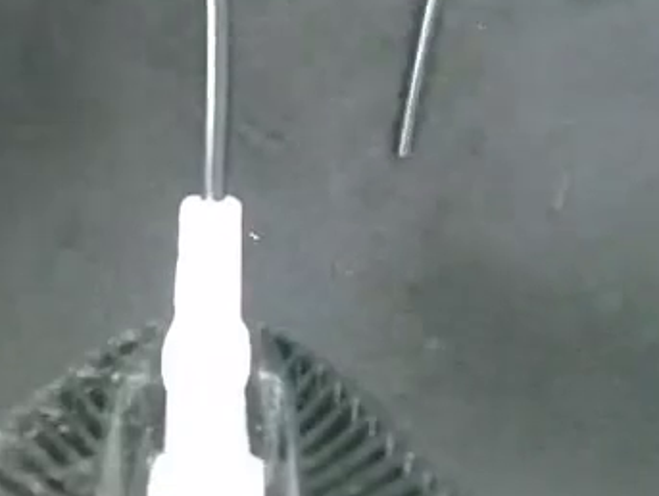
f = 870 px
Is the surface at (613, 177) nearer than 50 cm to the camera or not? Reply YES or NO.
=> YES
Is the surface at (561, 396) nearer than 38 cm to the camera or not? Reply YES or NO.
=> YES
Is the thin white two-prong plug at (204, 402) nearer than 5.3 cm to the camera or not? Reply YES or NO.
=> NO
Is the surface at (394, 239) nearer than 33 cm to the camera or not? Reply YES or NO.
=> YES
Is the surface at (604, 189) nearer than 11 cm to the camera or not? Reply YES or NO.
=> NO
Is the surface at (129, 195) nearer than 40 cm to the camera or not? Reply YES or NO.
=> YES
